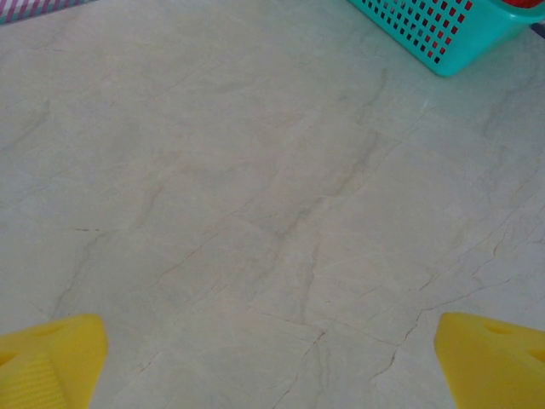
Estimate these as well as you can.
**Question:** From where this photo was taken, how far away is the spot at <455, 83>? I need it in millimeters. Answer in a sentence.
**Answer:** The spot at <455, 83> sits 380 millimeters from the camera.

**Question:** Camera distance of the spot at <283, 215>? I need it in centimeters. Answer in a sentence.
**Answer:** From the viewpoint of this photo, the spot at <283, 215> is 28.3 centimeters away.

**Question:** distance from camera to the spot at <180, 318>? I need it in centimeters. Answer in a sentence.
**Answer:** The range from the camera to the spot at <180, 318> is 23.9 centimeters.

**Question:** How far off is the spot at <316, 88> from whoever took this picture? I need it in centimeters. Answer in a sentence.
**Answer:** Relative to the camera, the spot at <316, 88> sits at a depth of 35.3 centimeters.

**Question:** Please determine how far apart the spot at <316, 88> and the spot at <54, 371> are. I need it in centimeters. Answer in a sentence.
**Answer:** Measured point to point, the spot at <316, 88> and the spot at <54, 371> are 33.7 centimeters apart.

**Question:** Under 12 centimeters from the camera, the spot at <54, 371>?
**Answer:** yes

